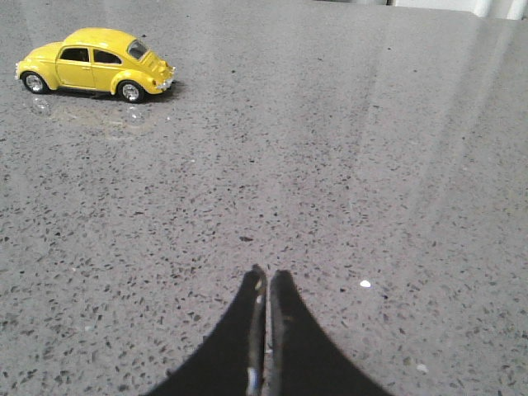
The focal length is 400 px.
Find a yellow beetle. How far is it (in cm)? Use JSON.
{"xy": [96, 59], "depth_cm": 28.2}
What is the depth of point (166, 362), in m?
0.142
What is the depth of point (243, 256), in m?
0.184
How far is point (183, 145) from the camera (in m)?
0.255
